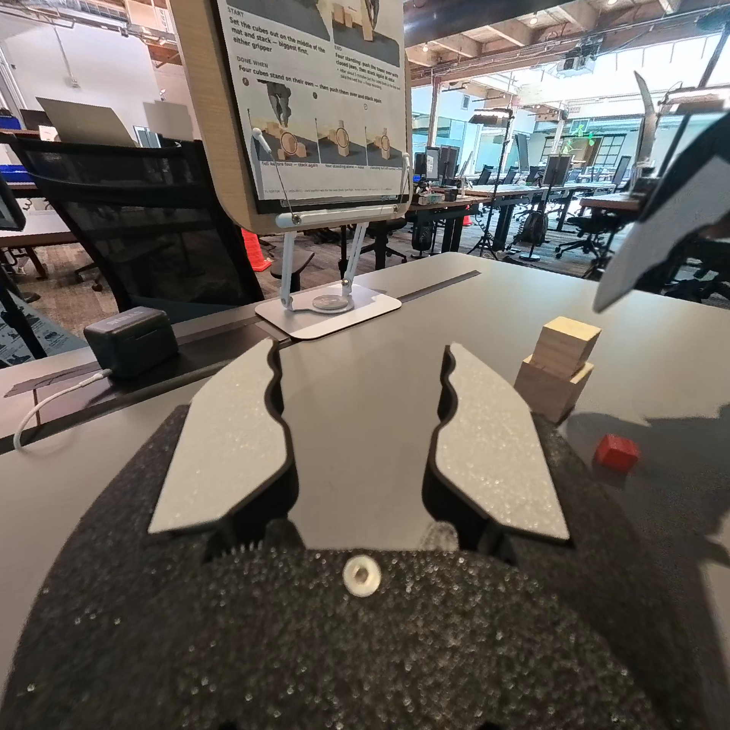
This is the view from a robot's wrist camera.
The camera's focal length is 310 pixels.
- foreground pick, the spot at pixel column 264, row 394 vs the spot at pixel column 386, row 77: The spot at pixel column 264, row 394
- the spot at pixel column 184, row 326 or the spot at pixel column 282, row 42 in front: The spot at pixel column 282, row 42
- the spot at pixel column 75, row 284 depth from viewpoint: 273.7 cm
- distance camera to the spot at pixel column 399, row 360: 40.2 cm
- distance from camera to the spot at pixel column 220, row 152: 31.9 cm
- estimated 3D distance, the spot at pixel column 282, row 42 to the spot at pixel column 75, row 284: 349.3 cm
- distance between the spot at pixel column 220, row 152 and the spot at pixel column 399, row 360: 30.3 cm
